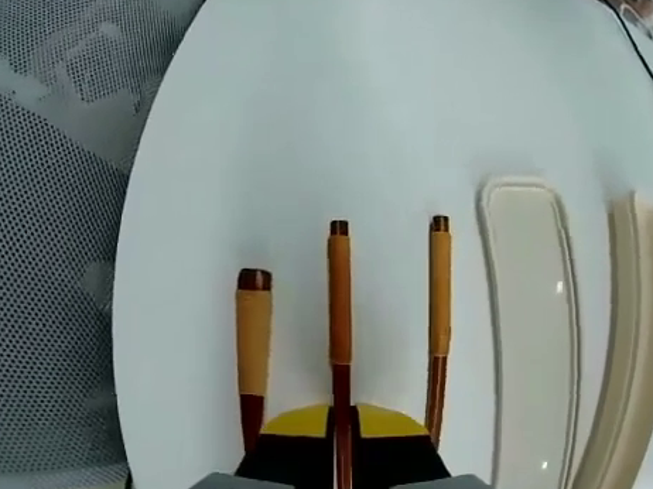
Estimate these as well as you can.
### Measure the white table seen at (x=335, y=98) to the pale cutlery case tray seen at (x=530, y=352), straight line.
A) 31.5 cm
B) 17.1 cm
B

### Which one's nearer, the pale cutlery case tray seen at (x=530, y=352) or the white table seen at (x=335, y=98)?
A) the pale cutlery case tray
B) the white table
A

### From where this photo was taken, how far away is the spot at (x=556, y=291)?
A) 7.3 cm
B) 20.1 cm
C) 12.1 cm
C

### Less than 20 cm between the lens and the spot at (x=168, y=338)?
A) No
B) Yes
B

